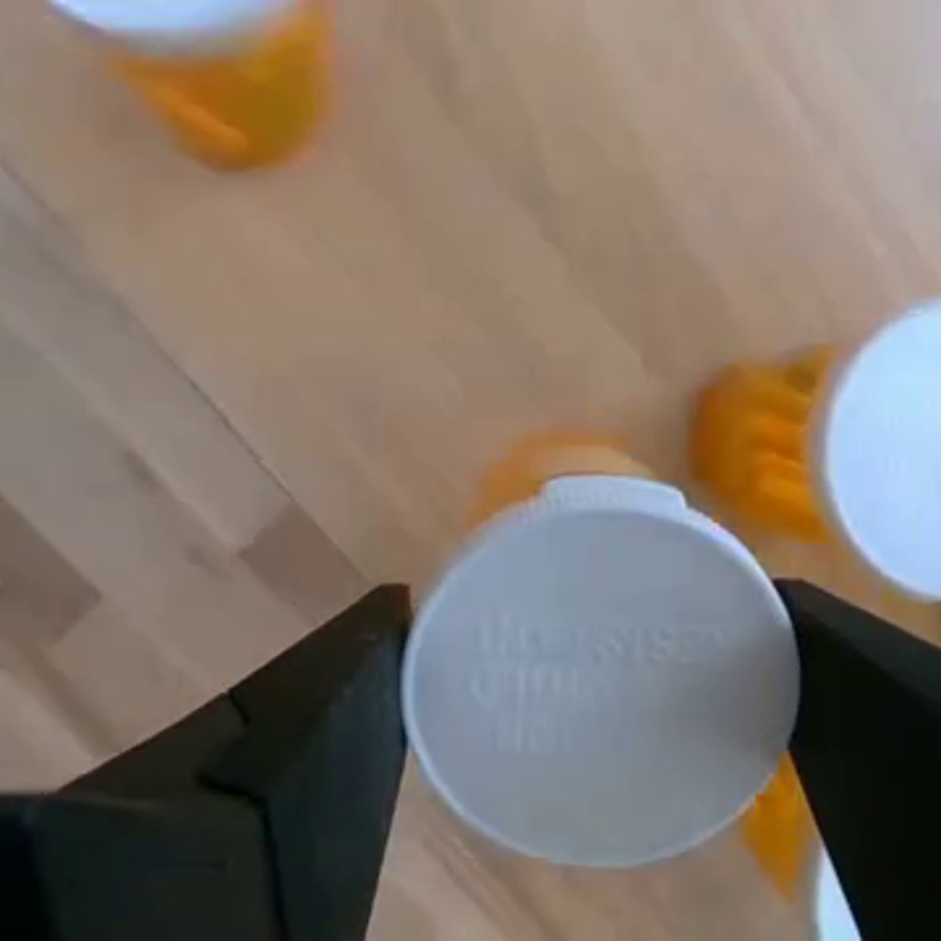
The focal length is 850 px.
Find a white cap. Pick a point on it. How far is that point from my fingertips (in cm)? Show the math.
Where the fingertips would meet: at (601, 613), depth ≈ 10.9 cm
White cap: at (599, 654), depth ≈ 9.0 cm
Ahead = object depth - fingertip depth = 9.0 - 10.9 = -1.9 cm
Right of the fingertips ≈ -0.2 cm
Down from the fingertips ≈ 0.1 cm
Distance = √(ahead² + right² + down²) = √((-1.9)² + (-0.2)² + 0.1²) = 1.9 cm
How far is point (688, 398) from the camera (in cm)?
18.0
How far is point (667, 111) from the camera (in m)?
0.174
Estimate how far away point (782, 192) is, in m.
0.180
